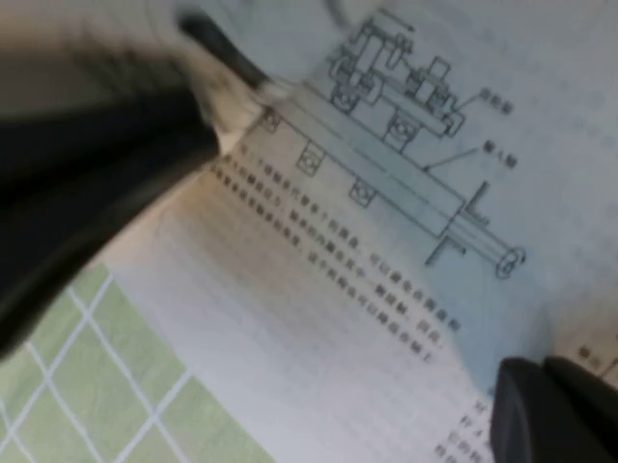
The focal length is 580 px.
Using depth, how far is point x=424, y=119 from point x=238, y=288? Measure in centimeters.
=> 7.1 cm
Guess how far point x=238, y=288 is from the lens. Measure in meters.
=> 0.169 m
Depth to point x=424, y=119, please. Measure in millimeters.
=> 134 mm
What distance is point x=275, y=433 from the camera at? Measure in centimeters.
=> 16.9 cm
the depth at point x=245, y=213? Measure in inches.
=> 6.4 in
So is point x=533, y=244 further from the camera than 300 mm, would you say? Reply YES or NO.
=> NO
